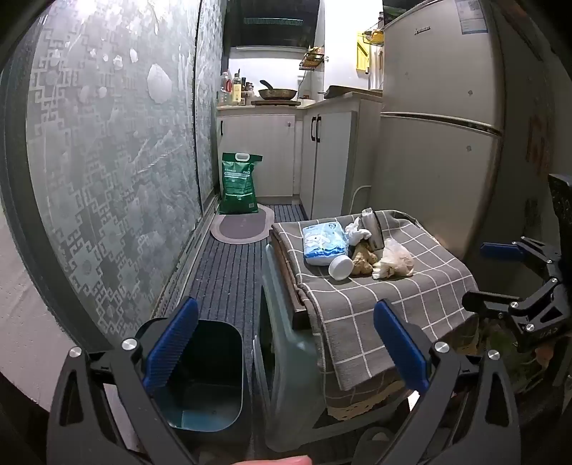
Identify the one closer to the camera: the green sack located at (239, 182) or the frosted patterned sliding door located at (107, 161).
the frosted patterned sliding door
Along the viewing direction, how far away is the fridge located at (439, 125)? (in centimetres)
approximately 30.0 cm
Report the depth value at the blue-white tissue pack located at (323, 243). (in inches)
approximately 11.2 in
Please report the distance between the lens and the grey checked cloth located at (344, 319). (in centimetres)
approximately 19.4 cm
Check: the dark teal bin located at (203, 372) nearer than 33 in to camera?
yes
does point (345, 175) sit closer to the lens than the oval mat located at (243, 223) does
yes
